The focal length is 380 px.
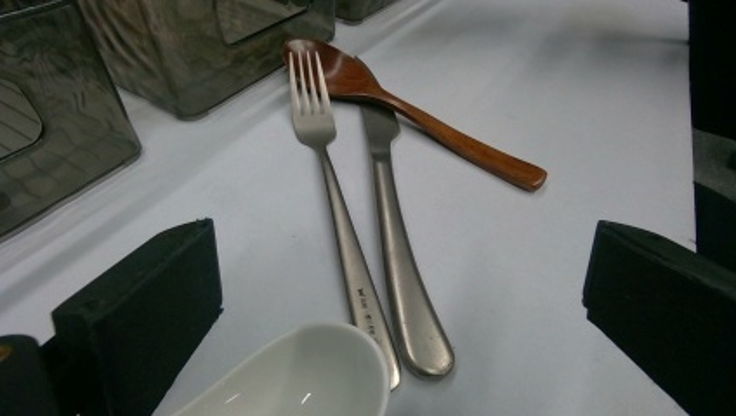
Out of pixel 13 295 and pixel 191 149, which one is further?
pixel 191 149

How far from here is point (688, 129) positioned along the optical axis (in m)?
0.255

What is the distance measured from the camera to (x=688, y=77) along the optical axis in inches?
12.11

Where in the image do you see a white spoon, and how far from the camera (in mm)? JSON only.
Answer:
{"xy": [299, 378], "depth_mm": 122}

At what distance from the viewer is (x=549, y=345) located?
145mm

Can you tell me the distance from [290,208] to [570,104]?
0.211m

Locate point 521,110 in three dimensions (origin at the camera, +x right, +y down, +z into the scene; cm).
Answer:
(10.4, -6.7, 25.5)

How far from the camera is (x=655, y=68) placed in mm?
314

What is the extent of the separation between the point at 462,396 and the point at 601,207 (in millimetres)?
131

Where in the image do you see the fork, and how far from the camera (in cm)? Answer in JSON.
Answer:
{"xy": [335, 208], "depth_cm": 17.7}

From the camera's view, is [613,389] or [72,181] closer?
[613,389]

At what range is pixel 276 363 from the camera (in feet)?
0.402

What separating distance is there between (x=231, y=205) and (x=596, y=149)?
0.707 ft

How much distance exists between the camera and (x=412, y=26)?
0.331m

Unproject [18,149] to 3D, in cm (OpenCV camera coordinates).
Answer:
(-13.6, -2.3, 14.6)

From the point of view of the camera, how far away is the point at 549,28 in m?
0.352

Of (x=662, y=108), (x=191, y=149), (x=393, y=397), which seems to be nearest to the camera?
(x=393, y=397)

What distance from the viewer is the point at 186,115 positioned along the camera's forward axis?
0.703ft

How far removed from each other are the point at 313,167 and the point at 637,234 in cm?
15.4
